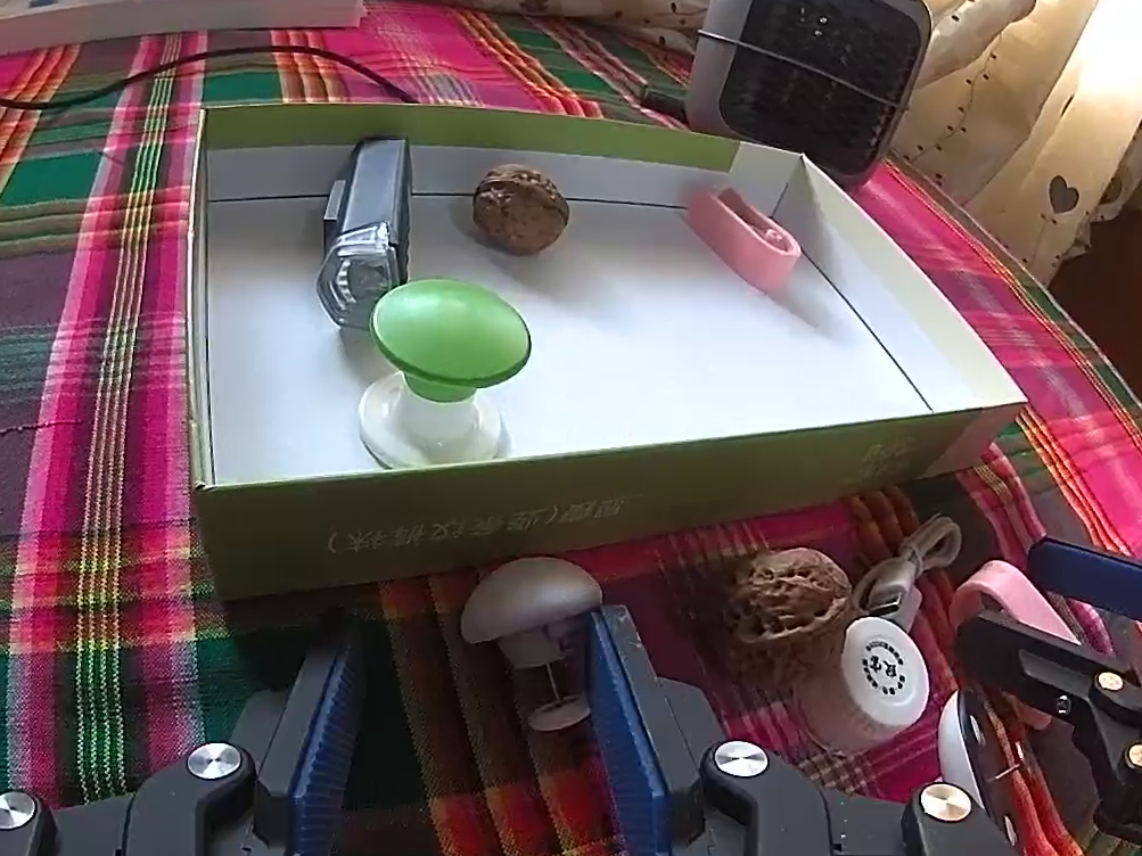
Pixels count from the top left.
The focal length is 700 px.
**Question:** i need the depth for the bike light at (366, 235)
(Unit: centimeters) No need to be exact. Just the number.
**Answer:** 16

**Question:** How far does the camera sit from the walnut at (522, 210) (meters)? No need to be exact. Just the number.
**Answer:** 0.20

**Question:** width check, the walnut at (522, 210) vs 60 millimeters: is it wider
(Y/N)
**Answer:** N

